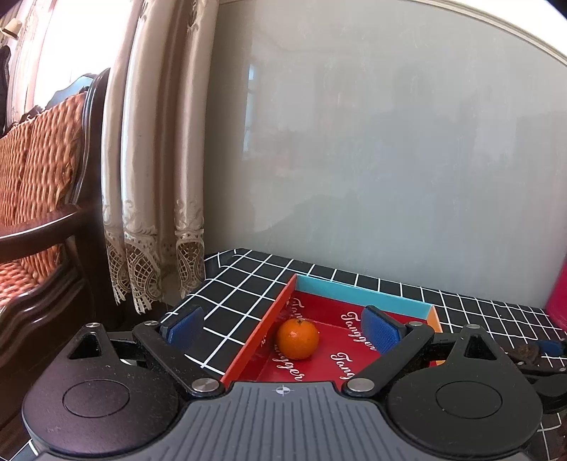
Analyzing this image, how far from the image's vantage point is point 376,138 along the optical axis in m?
0.399

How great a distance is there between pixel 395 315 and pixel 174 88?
0.495m

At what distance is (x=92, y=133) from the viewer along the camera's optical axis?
0.420m

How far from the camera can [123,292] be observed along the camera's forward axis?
1.503 feet

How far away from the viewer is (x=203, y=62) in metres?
0.371

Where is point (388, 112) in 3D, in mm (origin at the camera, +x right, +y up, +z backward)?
(174, 219, -378)

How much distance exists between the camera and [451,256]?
41.2 centimetres

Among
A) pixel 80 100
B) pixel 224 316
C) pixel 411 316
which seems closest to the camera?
pixel 411 316

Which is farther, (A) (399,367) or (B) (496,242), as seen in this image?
(B) (496,242)

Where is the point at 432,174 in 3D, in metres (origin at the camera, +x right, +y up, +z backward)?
(0.250, 0.118, -0.386)

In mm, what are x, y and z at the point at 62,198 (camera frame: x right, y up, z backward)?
(-493, 103, -430)

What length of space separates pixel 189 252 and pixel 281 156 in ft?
0.821

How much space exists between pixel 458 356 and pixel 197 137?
1.546ft

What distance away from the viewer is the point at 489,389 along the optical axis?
1.82 inches

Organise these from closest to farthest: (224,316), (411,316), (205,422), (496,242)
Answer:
1. (205,422)
2. (411,316)
3. (224,316)
4. (496,242)

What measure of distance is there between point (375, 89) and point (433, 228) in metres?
0.259

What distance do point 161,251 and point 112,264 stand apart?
10.8 cm

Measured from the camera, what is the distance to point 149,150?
387 millimetres

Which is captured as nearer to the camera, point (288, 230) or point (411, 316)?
point (411, 316)

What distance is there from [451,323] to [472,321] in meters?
0.046

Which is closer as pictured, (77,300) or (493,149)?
(493,149)

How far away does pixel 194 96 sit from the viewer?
1.281 feet

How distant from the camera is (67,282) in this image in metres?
0.443
